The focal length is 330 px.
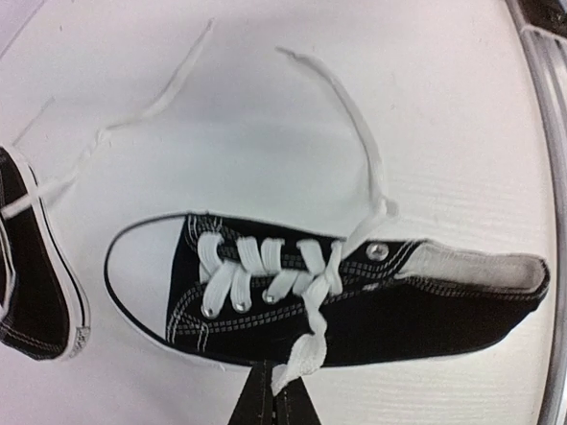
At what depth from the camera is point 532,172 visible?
0.694 feet

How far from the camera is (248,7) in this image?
0.964 feet

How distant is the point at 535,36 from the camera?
0.252 m

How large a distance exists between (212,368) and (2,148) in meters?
0.281

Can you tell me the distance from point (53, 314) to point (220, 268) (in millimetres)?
126

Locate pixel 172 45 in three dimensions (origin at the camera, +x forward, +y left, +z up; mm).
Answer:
(283, 110, 166)

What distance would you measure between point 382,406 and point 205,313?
12.1cm

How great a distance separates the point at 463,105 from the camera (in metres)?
0.236

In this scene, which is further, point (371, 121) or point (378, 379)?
point (371, 121)

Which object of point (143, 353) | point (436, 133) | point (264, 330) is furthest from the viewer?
point (436, 133)

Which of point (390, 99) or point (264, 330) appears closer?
point (264, 330)

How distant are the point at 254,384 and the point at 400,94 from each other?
0.787ft

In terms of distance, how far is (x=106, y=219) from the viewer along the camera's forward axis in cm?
22.6

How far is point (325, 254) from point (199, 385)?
0.122 meters

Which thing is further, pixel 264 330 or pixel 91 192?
pixel 91 192

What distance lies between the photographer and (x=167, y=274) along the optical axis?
0.541 feet

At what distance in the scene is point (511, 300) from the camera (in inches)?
5.21

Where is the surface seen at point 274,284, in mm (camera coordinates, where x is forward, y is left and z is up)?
(150, 4, -34)

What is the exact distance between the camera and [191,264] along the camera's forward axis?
165mm

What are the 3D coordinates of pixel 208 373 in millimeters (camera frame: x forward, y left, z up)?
(185, 47, -101)

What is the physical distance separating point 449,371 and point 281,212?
0.154m

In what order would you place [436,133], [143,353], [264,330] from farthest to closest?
[436,133]
[143,353]
[264,330]

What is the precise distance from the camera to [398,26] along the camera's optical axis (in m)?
0.271
